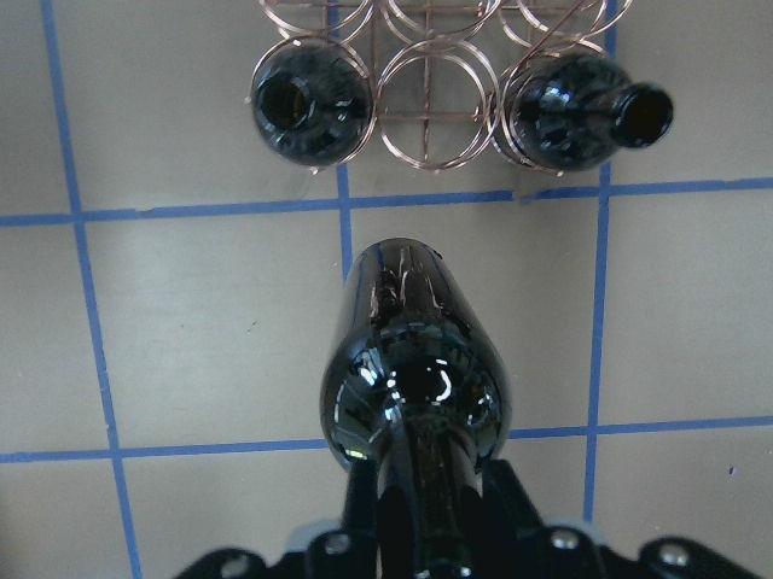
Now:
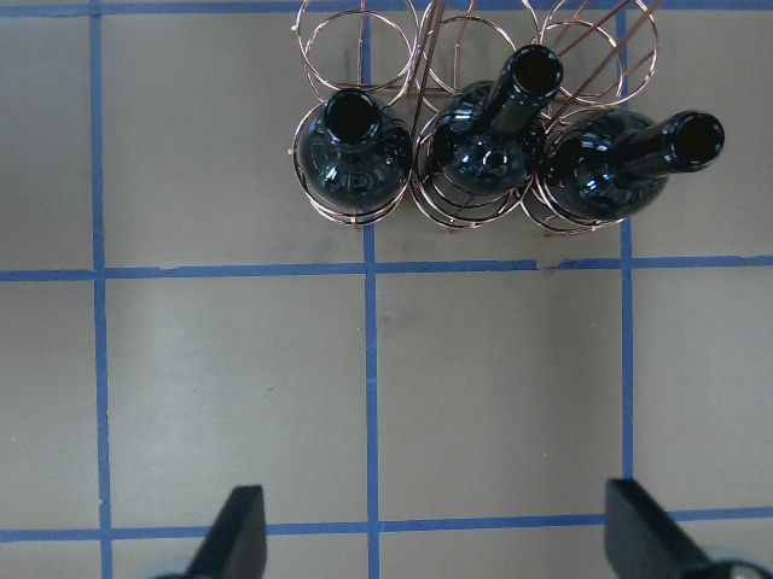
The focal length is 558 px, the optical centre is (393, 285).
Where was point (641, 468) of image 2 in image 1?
[609, 386]
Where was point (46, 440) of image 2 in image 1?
[50, 374]
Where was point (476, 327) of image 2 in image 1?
[451, 259]
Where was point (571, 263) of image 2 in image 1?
[548, 193]
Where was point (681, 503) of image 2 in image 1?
[645, 417]
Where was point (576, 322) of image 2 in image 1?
[551, 252]
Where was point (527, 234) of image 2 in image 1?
[503, 165]
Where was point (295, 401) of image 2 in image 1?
[278, 333]
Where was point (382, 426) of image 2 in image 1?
hidden
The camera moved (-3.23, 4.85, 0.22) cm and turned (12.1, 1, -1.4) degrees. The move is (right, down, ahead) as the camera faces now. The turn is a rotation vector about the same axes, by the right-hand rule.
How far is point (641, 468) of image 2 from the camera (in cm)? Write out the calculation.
In image 1: (609, 386)
Lens distortion: small
Corrected for the turn = (609, 386) rotated by (-12.1, -1, 1.4) degrees = (607, 519)
Parallax in y = 519 - 468 = 51 px
Pixels from centre = 519 - 285 = 234 px
Depth = (focal length * move down - pixels from centre * move ahead) / parallax = (558 * 4.85 - 234 * 0.22) / 51 = (2706.3 - 51.48) / 51 = 2654.82 / 51 = 52.1 cm
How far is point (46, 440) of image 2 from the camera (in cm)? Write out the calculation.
In image 1: (50, 374)
Lens distortion: small
Corrected for the turn = (50, 374) rotated by (-12.1, -1, 1.4) degrees = (12, 493)
Parallax in y = 493 - 440 = 53 px
Pixels from centre = 493 - 285 = 208 px
Depth = (focal length * move down - pixels from centre * move ahead) / parallax = (558 * 4.85 - 208 * 0.22) / 53 = (2706.3 - 45.76) / 53 = 2660.54 / 53 = 50.2 cm
